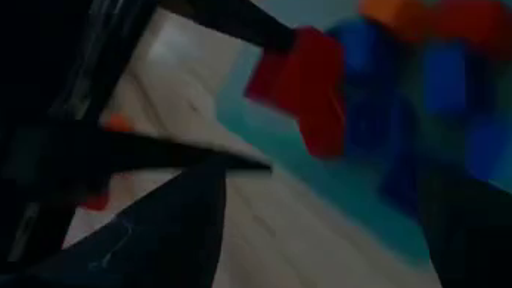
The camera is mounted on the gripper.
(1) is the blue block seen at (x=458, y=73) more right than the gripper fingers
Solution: yes
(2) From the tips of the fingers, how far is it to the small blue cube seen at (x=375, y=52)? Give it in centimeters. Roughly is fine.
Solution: 17 centimeters
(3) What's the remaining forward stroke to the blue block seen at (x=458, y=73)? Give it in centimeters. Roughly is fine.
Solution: 11 centimeters
